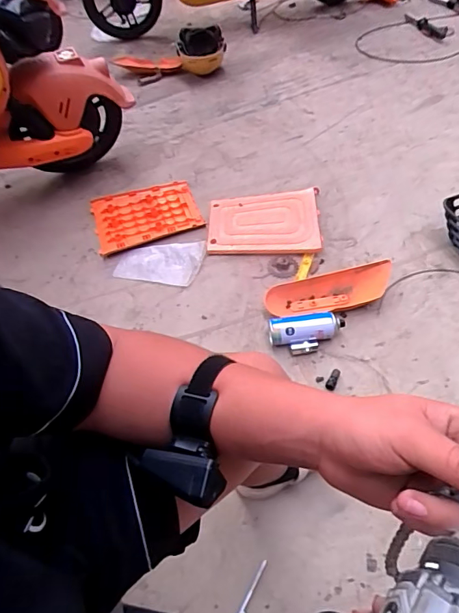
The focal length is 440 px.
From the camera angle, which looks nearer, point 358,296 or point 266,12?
point 358,296

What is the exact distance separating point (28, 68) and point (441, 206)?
1.267 meters

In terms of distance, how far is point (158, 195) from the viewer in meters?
1.496

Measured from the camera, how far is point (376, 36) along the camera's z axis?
2266 millimetres

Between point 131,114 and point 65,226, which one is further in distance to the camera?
point 131,114

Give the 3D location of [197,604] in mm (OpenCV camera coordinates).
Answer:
(-58, 539, 804)

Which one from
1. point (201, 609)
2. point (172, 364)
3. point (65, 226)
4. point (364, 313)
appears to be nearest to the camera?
point (172, 364)

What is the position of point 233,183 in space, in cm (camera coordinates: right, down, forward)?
(1.3, -43.7, 158.5)

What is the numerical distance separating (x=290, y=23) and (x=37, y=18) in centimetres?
171.8

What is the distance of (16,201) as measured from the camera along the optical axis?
1581 mm

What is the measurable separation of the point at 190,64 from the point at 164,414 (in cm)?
189.3

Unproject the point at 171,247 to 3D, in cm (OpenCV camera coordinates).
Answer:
(-17.9, -18.1, 136.5)

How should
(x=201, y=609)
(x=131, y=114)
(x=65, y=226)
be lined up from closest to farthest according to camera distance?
(x=201, y=609) < (x=65, y=226) < (x=131, y=114)

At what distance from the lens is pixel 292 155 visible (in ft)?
5.420

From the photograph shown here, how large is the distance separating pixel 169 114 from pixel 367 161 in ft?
2.686

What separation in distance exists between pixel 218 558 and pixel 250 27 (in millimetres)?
2447

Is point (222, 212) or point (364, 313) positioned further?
point (222, 212)

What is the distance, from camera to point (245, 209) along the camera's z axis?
144.3cm

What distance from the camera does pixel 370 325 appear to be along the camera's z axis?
3.847 ft

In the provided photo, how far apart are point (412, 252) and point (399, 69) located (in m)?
1.209

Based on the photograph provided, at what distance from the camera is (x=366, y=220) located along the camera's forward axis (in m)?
1.428

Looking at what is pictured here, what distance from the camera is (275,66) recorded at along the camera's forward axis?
2.041 metres

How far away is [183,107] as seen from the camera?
1846 mm
